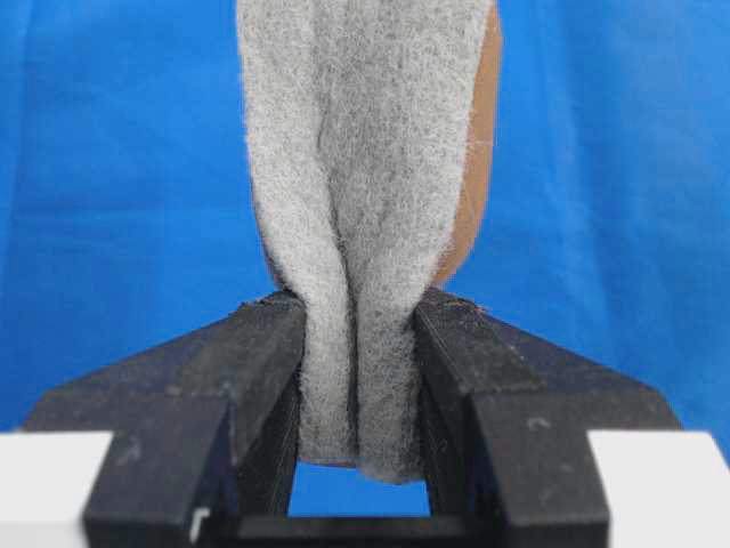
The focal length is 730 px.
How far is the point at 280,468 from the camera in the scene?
12.6 cm

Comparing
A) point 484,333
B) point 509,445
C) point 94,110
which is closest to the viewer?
point 509,445

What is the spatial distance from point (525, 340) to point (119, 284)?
10.26 inches

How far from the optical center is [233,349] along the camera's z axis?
0.367 ft

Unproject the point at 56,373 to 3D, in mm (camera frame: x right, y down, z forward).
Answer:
(-133, 47, 326)

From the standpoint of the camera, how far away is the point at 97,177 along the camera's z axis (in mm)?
354

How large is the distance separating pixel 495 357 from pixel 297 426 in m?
0.050

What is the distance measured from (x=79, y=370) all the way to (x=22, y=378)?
26mm

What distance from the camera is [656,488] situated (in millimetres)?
76

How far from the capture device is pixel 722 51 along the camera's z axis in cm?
35.0

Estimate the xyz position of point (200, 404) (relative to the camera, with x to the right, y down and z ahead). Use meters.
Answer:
(-0.019, 0.017, 0.090)

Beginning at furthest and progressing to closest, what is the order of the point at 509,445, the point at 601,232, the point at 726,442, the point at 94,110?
the point at 94,110 > the point at 601,232 > the point at 726,442 > the point at 509,445

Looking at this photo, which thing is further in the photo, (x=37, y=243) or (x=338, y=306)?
(x=37, y=243)

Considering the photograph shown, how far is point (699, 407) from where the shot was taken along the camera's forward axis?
30.0 centimetres

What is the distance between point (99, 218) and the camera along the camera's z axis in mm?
347

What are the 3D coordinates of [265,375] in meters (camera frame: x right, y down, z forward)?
(-0.013, 0.015, 0.106)

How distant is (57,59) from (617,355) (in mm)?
311

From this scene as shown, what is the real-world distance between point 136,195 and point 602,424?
30.2cm

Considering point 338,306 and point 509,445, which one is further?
point 338,306

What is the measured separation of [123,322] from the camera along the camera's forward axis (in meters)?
0.331

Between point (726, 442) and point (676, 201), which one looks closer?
point (726, 442)

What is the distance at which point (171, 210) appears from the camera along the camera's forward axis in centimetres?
34.6

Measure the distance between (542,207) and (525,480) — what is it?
0.273 m
